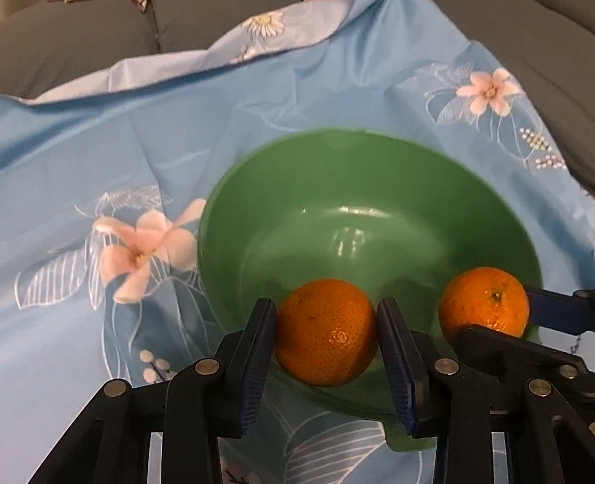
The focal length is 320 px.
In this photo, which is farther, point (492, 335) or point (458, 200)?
point (458, 200)

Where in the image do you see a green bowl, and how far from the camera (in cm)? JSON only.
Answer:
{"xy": [332, 137], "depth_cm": 22.2}

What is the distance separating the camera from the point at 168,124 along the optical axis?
355mm

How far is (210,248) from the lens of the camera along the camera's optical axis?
0.541 feet

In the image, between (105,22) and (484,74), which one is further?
(484,74)

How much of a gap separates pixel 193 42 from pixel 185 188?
0.953 ft

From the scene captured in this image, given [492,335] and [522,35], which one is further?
[522,35]

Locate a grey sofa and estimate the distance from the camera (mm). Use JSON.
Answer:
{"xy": [566, 74], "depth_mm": 393}

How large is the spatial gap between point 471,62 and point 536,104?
144 mm

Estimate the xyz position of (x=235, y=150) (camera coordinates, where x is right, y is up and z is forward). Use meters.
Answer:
(-0.063, 0.090, 0.307)

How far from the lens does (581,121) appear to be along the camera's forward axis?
38.6 cm

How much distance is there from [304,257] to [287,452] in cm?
12.8

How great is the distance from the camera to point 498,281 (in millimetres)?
118

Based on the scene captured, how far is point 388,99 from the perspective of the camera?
471 millimetres

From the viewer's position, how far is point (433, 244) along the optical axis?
23.7 cm

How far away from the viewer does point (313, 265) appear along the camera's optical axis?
0.217 m

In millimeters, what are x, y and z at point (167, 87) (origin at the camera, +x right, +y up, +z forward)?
(-198, 223, 407)

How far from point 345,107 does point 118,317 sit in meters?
0.402

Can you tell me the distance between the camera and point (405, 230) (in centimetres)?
24.4

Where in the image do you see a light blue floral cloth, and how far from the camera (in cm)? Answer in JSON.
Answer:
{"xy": [71, 158], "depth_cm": 31.3}
